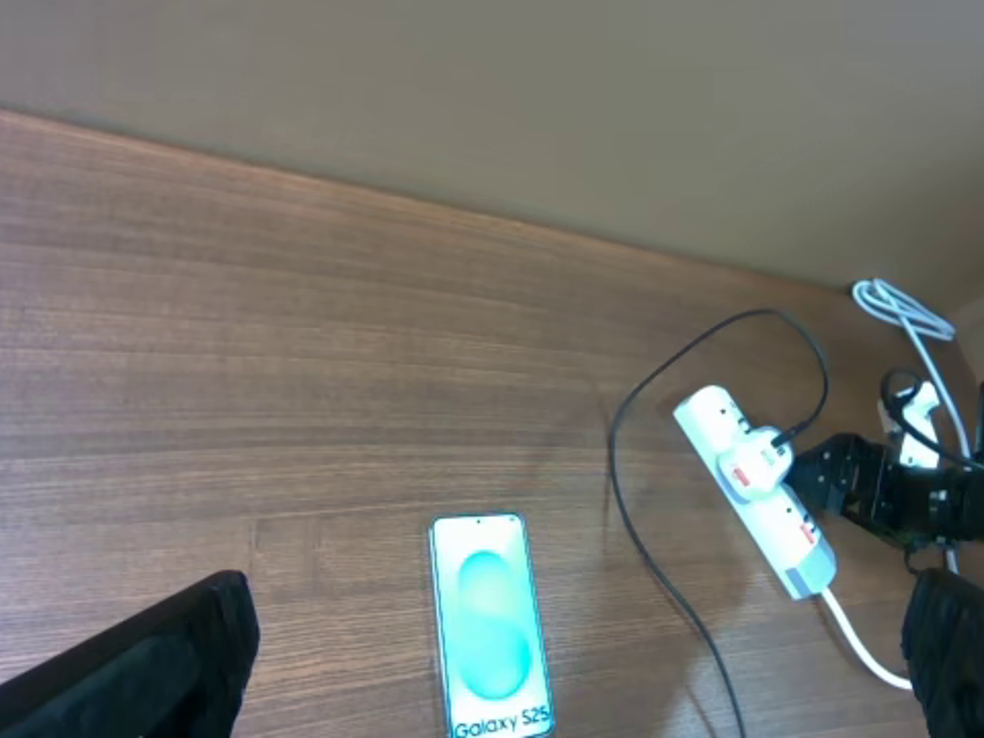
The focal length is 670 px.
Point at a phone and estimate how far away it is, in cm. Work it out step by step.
Location: (488, 618)
Edge pixels: (439, 632), (538, 620)
Span in the image = √((538 - 439)² + (632 - 620)²) = 100 px
Real span ≈ 6.9 cm
Depth = focal length × real span / span in the image = 670 × 6.9 / 100 = 46.2 cm
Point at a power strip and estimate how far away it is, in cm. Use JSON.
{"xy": [780, 523], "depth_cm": 59.5}
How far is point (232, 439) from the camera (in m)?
0.421
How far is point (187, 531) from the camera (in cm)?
38.5
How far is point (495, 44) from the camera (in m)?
0.470
